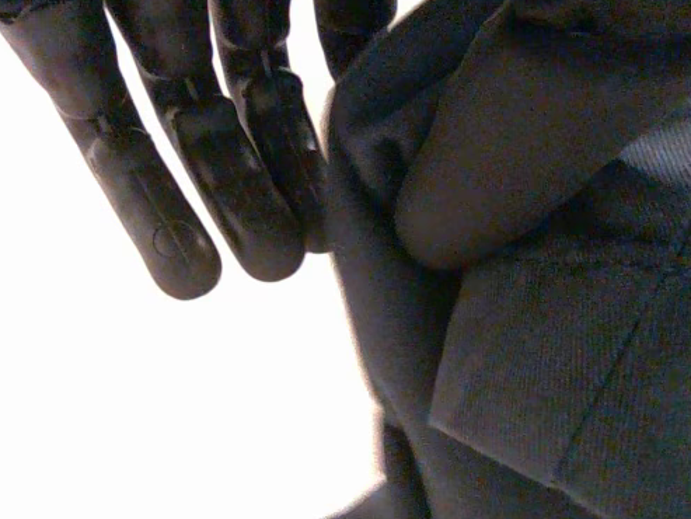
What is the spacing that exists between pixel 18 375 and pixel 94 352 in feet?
0.263

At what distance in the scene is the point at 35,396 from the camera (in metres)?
0.565

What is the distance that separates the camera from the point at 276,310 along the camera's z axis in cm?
61.9

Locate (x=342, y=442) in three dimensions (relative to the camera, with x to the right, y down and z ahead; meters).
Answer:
(-0.004, 0.211, 0.625)

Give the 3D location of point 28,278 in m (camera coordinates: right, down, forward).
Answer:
(-0.337, 0.020, 0.570)

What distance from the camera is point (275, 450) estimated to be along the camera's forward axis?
24.02 inches

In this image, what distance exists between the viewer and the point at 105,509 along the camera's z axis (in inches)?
22.49

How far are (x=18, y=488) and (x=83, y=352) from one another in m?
0.158

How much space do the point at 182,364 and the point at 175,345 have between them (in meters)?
0.022

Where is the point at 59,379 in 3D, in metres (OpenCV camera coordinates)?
(-0.306, 0.128, 0.570)

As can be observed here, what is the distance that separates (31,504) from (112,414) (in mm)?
125

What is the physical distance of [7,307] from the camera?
56.4cm

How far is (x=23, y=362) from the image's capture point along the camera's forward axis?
56.4 centimetres

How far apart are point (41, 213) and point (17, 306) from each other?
10.2cm

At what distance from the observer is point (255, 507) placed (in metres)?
0.602

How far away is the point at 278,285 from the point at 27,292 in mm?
267

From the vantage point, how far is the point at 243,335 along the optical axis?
61.0 cm

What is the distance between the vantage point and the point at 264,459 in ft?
1.992
